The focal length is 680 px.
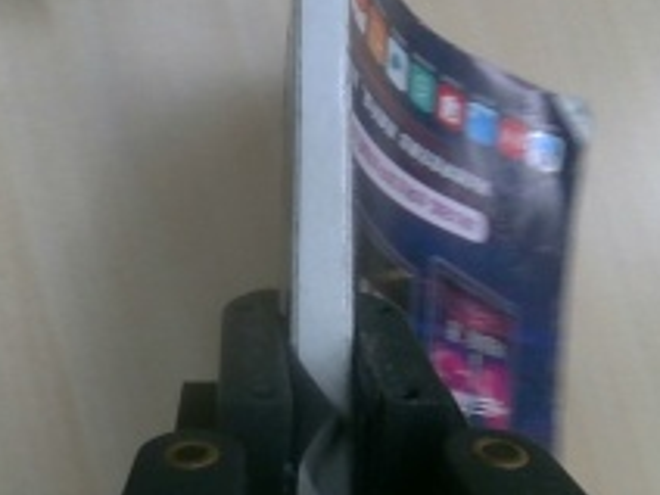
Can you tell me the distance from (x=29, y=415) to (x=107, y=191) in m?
0.069

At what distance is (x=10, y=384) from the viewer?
0.178 meters

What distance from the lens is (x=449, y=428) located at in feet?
0.246

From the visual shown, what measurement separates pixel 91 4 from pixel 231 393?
0.570 feet

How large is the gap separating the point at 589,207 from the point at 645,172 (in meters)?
0.032

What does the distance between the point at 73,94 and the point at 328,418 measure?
0.511ft

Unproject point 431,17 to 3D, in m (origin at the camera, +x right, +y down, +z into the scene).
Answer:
(0.035, -0.082, 0.254)

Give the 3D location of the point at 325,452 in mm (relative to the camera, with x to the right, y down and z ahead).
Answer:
(-1, 25, 81)

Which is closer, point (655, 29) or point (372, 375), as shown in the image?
point (372, 375)

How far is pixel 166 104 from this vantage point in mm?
211

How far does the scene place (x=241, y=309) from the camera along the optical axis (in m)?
0.097

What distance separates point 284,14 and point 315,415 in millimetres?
180

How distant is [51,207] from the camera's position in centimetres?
19.1

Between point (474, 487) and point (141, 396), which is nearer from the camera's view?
point (474, 487)

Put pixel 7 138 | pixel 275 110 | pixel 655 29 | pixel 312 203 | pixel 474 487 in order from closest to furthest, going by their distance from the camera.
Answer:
pixel 474 487
pixel 312 203
pixel 7 138
pixel 275 110
pixel 655 29

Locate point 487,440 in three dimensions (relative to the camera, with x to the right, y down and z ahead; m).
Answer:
(0.016, 0.021, 0.073)

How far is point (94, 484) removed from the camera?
18.2 centimetres

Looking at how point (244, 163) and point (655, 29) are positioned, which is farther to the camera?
point (655, 29)

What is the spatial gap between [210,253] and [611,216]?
15.6 centimetres

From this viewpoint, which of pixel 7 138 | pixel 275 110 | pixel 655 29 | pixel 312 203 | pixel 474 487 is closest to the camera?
pixel 474 487

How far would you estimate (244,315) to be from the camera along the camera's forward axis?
94 mm

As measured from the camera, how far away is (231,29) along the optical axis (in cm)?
22.4

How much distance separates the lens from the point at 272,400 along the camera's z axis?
0.243 feet
